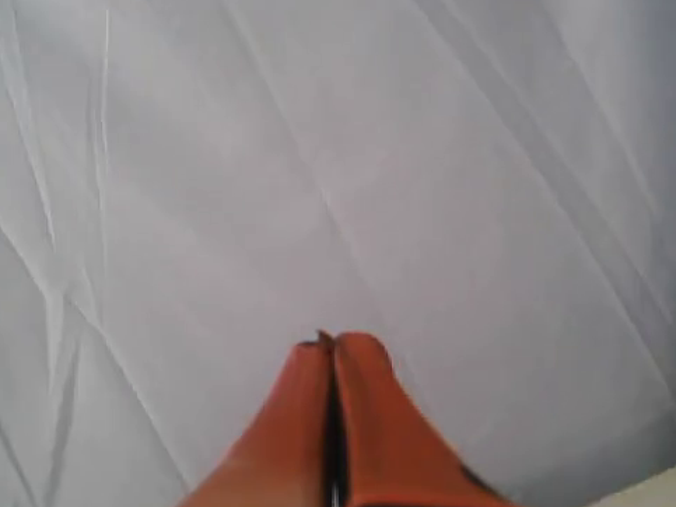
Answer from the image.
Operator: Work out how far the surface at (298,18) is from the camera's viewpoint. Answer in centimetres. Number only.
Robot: 60.6
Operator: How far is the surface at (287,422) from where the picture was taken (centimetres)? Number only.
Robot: 9.0
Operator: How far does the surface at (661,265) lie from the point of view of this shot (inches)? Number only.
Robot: 26.2
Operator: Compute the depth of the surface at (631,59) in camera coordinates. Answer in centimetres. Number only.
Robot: 62.2
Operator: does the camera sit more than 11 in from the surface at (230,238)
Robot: yes
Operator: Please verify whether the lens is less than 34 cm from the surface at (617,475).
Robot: no
